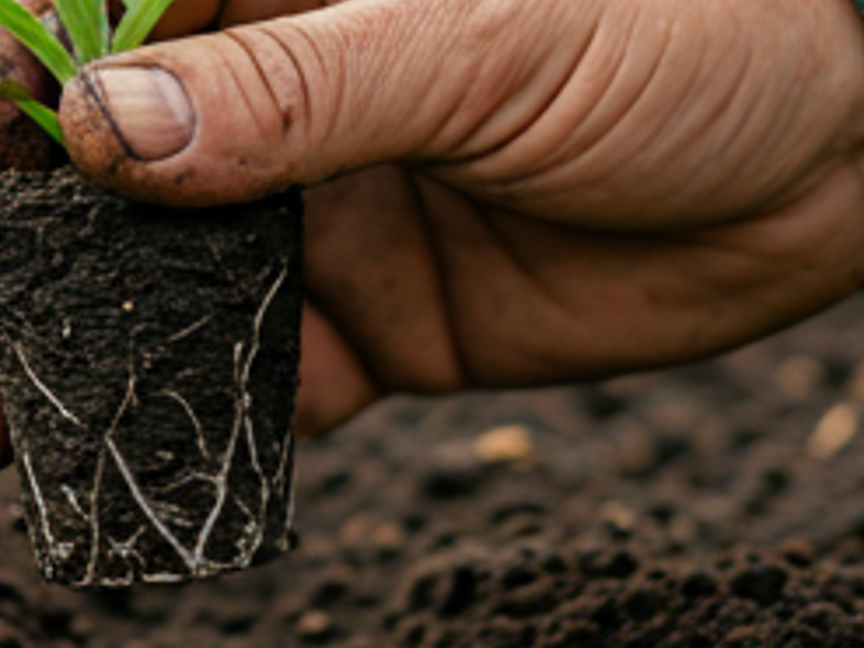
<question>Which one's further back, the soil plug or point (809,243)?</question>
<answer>point (809,243)</answer>
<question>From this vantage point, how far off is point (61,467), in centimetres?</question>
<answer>around 35.5 centimeters</answer>
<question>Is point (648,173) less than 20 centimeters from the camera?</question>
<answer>no</answer>
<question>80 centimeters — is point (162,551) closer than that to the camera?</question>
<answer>yes</answer>
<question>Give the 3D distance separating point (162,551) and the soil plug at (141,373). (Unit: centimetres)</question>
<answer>around 2.4 centimeters</answer>
